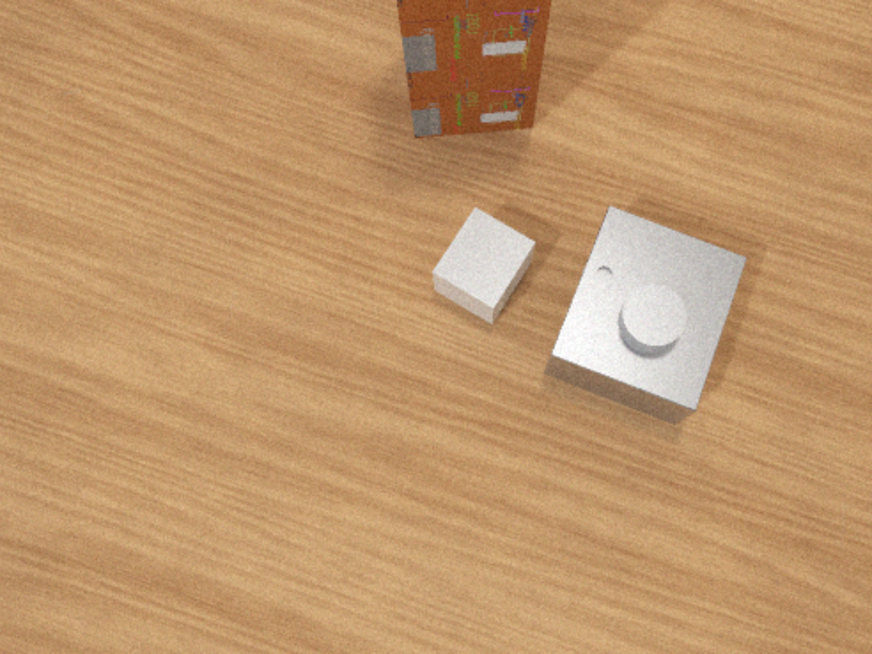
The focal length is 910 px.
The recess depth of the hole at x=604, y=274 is 3 mm.
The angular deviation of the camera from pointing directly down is 14 degrees.
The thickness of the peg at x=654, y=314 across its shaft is 25 mm.
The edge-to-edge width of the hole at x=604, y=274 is 7 mm.
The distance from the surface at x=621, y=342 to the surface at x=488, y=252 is 68 mm.
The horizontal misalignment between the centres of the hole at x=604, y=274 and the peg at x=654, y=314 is 27 mm.
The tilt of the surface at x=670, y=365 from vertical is 90 degrees.
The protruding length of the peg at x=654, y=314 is 13 mm.
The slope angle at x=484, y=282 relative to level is 0 degrees.
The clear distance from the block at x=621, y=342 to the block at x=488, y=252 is 23 mm.
